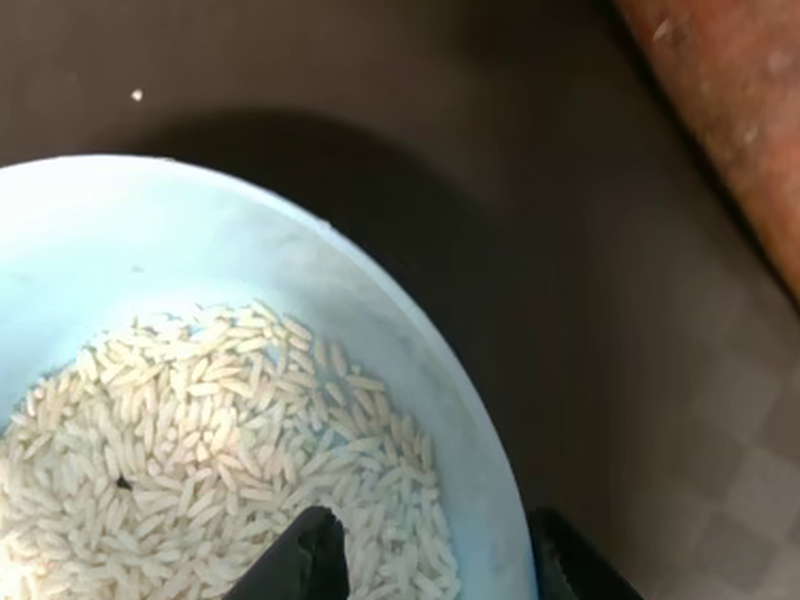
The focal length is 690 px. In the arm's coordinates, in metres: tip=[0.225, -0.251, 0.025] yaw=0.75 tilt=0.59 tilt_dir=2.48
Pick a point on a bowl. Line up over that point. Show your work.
Bowl: at (69, 243)
Going straight down, the gripper lands at: (426, 520)
Gap right in the image ≈ -0.052 m
Gap up in the image ≈ 0.043 m
Image right, in the arm's axes = (cos(yaw), sin(yaw)) = (cos(0.75), sin(0.75)) = (0.732, 0.682)
Image up, in the arm's axes = (-sin(yaw), cos(yaw)) = (-0.682, 0.732)
Move = gap right × image right + gap up × image up = -0.052 × (0.732, 0.682) + 0.043 × (-0.682, 0.732) = (-0.067, -0.004) m
Target = tip + move = (0.225, -0.251) + (-0.067, -0.004) = (0.158, -0.255) m
Distance to move = √((-0.067)² + (-0.004)²) = 0.067 m
Lined up before the move (within 0.02 m)? 0.067 ≥ 0.02, so no
